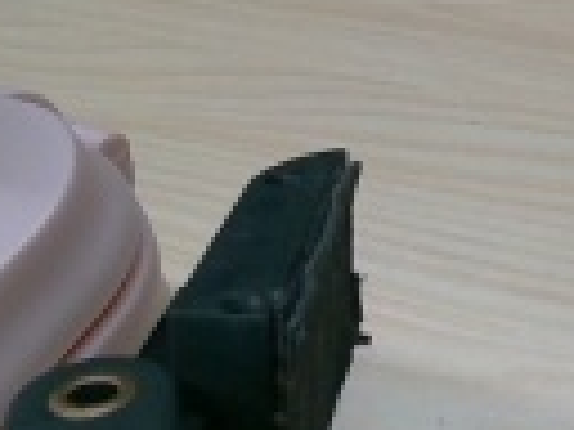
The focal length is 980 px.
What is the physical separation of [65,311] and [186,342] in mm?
78

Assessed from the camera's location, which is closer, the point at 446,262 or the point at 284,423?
the point at 284,423

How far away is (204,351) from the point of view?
0.074 meters

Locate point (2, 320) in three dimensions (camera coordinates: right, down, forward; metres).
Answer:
(-0.037, 0.014, 0.142)

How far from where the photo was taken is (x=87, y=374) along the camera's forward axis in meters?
0.073

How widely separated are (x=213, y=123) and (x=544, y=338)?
17.4 centimetres

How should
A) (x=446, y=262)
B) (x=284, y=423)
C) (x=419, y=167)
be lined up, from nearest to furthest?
1. (x=284, y=423)
2. (x=446, y=262)
3. (x=419, y=167)

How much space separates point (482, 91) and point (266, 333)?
0.313 meters

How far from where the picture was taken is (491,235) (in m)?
0.316

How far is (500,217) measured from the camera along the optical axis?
0.320 meters

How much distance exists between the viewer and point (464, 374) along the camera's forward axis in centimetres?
28.0

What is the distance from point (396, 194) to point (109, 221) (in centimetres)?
19.9

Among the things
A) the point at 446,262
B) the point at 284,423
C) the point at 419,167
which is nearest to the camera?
the point at 284,423

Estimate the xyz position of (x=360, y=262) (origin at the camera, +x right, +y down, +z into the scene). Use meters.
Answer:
(0.025, 0.015, 0.323)

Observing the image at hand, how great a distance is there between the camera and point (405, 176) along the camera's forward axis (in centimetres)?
34.7

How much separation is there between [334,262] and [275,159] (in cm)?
28.7

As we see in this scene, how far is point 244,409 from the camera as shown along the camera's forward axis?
74 mm

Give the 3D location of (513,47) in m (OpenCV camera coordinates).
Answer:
(0.092, -0.068, 0.386)

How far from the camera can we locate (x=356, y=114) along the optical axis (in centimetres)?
38.0

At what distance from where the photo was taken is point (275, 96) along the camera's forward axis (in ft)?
1.316

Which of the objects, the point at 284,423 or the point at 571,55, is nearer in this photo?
the point at 284,423

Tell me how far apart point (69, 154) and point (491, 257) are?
0.603 feet

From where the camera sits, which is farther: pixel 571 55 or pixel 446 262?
pixel 571 55
